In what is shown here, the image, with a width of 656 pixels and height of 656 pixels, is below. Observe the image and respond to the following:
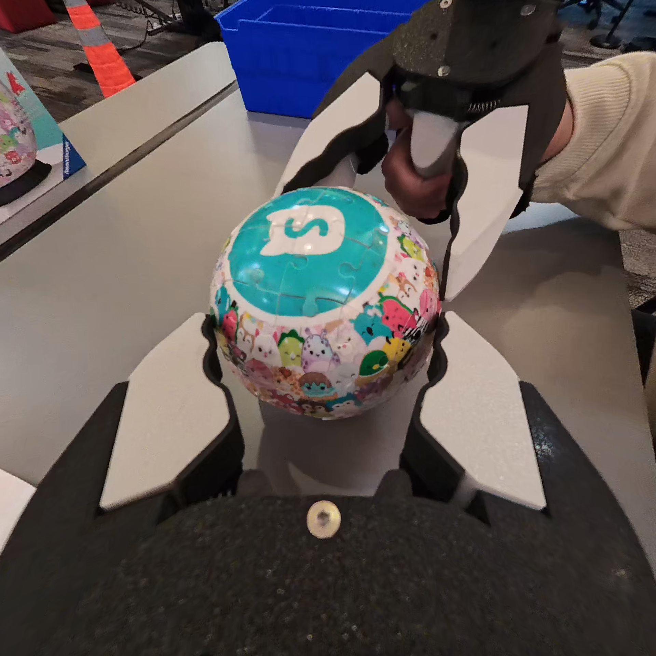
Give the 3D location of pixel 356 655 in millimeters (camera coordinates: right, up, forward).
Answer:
(4, -43, 36)

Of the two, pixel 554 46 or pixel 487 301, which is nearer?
pixel 554 46

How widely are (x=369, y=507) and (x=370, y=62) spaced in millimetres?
212

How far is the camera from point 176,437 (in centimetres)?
6.7

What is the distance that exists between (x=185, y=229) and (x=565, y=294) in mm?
388

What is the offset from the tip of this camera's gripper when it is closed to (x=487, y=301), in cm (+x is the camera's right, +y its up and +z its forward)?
(14.8, 1.5, 11.0)

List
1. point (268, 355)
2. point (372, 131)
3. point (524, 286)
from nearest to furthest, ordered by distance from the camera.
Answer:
point (268, 355) → point (372, 131) → point (524, 286)

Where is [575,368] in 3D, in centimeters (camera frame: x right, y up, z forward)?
(19.9, -3.2, 22.1)

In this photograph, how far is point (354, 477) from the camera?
0.596ft

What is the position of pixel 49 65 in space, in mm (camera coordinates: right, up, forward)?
(-2245, 2116, 2218)

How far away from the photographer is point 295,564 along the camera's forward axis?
0.044 m

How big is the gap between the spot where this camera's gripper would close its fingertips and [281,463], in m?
0.114

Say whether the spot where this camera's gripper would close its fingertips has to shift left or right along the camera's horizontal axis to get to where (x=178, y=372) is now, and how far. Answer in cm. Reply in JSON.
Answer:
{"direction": "left", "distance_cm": 4.6}

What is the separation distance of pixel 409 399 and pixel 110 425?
183mm

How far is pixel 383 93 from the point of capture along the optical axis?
0.516 feet

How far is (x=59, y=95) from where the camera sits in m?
1.946

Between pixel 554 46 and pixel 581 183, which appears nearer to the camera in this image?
pixel 554 46

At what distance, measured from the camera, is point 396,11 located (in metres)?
0.440

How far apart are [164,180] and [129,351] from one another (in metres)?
0.238

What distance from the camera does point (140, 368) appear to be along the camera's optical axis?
0.088 metres

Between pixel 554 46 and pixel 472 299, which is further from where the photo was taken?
pixel 472 299

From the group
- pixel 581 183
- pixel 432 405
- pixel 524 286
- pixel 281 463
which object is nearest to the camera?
pixel 432 405

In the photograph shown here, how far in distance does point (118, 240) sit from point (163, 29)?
12.474 feet

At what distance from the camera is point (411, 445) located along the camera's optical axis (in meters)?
0.074

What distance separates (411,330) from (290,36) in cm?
43.2

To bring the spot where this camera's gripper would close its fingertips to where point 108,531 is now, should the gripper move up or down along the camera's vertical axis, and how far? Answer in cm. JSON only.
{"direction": "down", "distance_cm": 4.7}

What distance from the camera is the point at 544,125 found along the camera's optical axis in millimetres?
122
